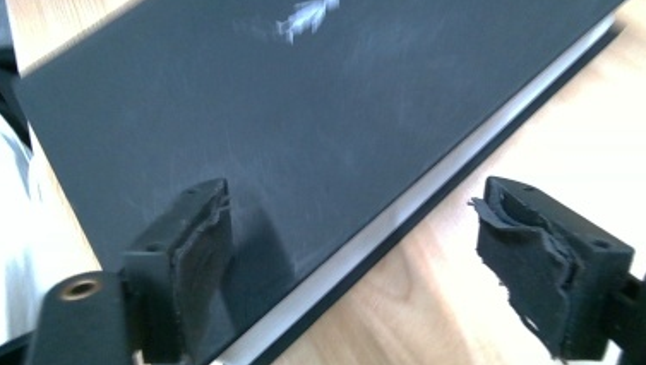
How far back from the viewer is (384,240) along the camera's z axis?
0.14 meters

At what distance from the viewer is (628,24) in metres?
0.16

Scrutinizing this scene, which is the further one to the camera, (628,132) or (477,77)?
(628,132)

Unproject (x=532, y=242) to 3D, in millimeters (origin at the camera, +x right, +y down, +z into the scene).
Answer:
(42, 12, 74)

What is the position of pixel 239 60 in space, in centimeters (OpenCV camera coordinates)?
(-3.1, -4.4, 13.5)

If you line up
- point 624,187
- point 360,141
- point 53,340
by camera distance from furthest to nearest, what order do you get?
point 624,187 → point 360,141 → point 53,340

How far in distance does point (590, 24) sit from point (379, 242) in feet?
0.33

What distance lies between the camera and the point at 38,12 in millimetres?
231

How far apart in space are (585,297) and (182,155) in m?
0.11

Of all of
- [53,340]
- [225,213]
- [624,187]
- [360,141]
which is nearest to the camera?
[53,340]

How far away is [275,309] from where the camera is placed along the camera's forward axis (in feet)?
0.32

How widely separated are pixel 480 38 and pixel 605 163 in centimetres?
6.9

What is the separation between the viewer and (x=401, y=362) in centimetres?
12.1

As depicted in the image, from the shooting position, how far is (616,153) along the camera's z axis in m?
0.14

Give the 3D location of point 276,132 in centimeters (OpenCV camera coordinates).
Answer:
(-1.5, -1.6, 11.9)

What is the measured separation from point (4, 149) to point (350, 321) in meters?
0.21

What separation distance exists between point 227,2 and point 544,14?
0.385 feet

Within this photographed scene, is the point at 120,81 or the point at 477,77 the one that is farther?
the point at 120,81

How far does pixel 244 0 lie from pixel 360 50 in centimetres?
5.6

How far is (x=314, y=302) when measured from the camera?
0.426 ft

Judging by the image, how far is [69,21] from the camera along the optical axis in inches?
8.76

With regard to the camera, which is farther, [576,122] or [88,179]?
[576,122]

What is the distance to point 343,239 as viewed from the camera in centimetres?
10.2
